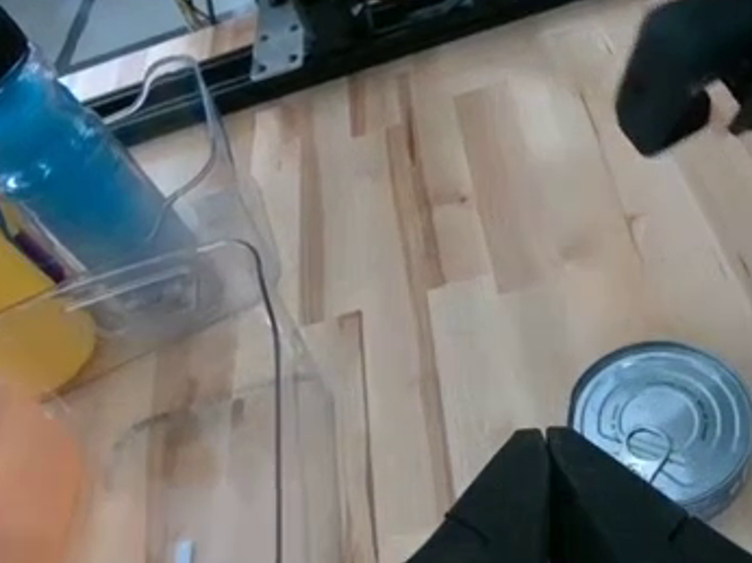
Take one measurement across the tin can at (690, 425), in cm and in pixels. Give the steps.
Physical size ≈ 8.4 cm
Endpoints: (600, 361), (746, 466)
Size in pixels = √((746 - 600)² + (466 - 361)²) = 180 px
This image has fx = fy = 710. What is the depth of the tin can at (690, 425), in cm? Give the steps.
Depth = focal length × physical size / size in pixels = 710 × 8.4 / 180 = 33.1 cm
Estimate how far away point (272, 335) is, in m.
0.453
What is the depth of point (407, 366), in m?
0.415
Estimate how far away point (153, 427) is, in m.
0.434
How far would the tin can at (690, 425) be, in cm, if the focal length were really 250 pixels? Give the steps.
Depth = focal length × physical size / size in pixels = 250 × 8.4 / 180 = 11.7 cm
